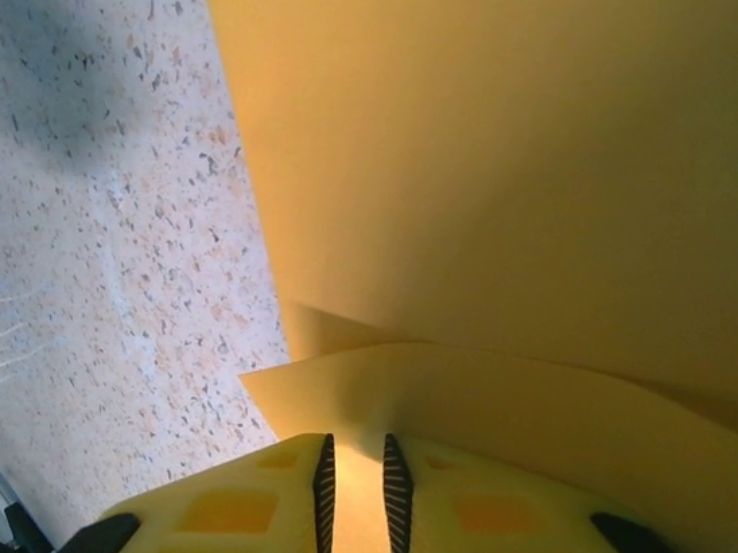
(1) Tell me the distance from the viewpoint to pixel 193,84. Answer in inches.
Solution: It's 3.9 inches away.
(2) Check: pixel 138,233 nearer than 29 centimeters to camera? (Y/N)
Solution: Y
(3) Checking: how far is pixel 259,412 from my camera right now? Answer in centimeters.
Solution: Looks like 12.1 centimeters.
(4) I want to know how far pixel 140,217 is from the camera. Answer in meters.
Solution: Close to 0.129 meters.
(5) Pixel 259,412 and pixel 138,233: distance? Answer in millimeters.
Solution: I'd say 55 millimeters.
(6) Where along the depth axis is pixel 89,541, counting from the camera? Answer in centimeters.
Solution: Estimated at 5.7 centimeters.
